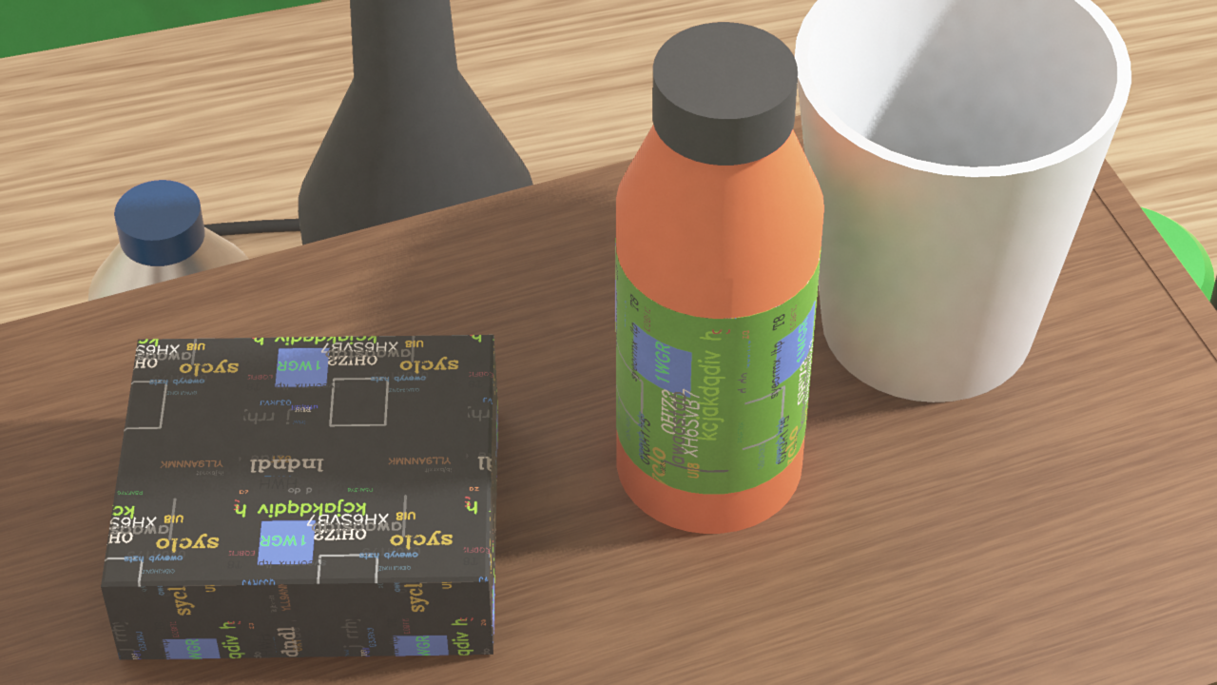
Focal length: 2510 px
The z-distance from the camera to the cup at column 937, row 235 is 56.9 centimetres.
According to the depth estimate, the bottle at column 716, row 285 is 53.4 centimetres from the camera.
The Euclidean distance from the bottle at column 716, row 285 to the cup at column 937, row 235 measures 6.4 centimetres.
